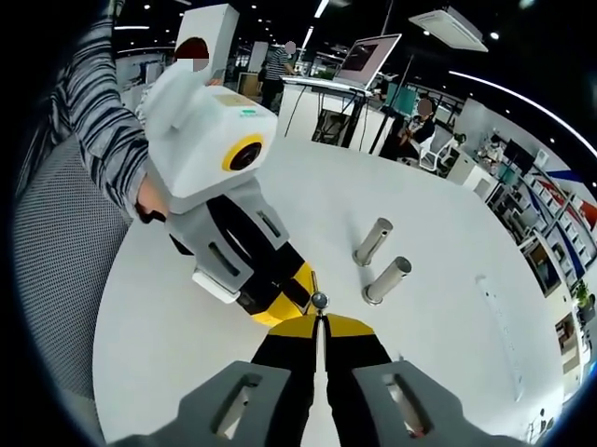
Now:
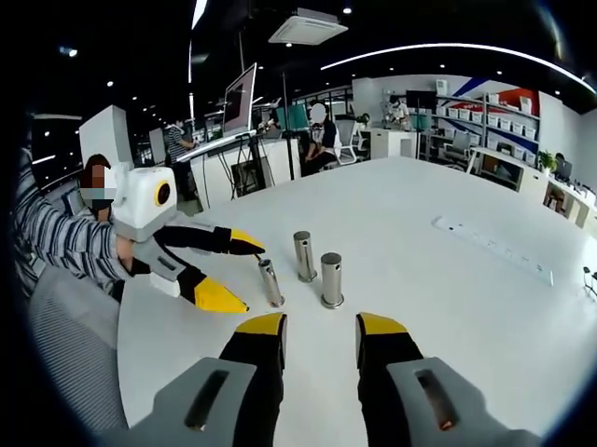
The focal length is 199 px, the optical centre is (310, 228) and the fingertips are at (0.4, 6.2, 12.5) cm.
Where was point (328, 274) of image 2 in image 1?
[392, 275]
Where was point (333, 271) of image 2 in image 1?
[397, 276]
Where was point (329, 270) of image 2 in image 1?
[396, 274]
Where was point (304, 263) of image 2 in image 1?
[369, 246]
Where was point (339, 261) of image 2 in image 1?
[408, 271]
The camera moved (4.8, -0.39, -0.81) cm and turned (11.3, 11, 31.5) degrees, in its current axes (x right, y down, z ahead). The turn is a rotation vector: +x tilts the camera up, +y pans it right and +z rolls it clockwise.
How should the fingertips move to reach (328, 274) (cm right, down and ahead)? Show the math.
Same point in image 1: (392, 275)
Lens distortion: too large to triangulate
Estimated depth ≈ 18.6 cm
Right of the camera = (x - centre x) * depth / focal length = (328 - 310) * 18.6 / 199 = 1.7 cm
Down from the camera = (y - centre y) * depth / focal length = (274 - 228) * 18.6 / 199 = 4.3 cm
Offset = (right, down, depth) - fingertips = (1.7, 4.3, 18.6) - (0.4, 6.2, 12.5) = (1.3, -1.9, 6.1) cm
Between the fingers? no
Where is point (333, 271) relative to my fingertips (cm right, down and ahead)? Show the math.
Same point in image 1: (397, 276)
Lens distortion: too large to triangulate
Estimated depth ≈ 18.3 cm
Right of the camera = (x - centre x) * depth / focal length = (333 - 310) * 18.3 / 199 = 2.1 cm
Down from the camera = (y - centre y) * depth / focal length = (271 - 228) * 18.3 / 199 = 4.0 cm
Offset = (right, down, depth) - fingertips = (2.1, 4.0, 18.3) - (0.4, 6.2, 12.5) = (1.7, -2.2, 5.8) cm
Between the fingers? no
